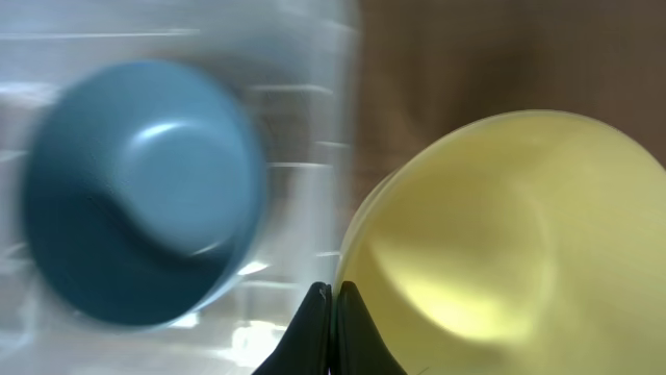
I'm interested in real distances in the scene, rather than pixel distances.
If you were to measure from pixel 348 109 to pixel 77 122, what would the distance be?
205 millimetres

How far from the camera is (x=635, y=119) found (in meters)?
0.275

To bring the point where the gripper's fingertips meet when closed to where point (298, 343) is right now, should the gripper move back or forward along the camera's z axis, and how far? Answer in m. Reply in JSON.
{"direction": "back", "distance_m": 0.030}

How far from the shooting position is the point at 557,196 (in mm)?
123

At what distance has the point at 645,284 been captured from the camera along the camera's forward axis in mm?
114

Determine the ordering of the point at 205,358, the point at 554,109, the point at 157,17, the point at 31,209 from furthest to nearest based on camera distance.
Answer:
the point at 157,17 > the point at 205,358 > the point at 554,109 > the point at 31,209

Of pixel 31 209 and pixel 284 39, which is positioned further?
pixel 284 39

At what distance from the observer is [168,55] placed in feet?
1.056

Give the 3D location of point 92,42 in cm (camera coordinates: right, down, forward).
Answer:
(-23.6, -14.3, 33.2)

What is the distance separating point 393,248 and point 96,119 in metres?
0.233

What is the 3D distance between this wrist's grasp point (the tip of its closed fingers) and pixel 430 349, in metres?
0.056

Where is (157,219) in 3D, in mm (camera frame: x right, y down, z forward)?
(-144, 28, 280)

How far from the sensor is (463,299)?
13.0cm

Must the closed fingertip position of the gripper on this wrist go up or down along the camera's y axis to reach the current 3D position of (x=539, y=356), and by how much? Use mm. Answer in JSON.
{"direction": "down", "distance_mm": 29}

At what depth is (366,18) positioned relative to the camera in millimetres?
304

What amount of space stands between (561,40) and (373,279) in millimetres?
289

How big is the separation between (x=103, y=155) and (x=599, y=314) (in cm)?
30.4

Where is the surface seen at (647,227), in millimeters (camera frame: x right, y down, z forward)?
(107, 14, 113)

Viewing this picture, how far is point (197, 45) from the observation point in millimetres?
320

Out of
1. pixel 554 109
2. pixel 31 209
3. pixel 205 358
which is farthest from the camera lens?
pixel 205 358

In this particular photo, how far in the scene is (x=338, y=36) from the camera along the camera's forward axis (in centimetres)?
30.5

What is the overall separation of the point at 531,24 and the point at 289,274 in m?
0.301

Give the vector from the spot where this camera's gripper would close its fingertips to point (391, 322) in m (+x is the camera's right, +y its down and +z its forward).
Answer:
(0.023, 0.016, 0.030)

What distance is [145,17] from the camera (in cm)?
32.7

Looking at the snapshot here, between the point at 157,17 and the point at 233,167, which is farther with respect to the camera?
the point at 157,17

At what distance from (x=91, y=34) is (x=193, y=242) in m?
0.240

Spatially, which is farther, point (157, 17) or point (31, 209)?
point (157, 17)
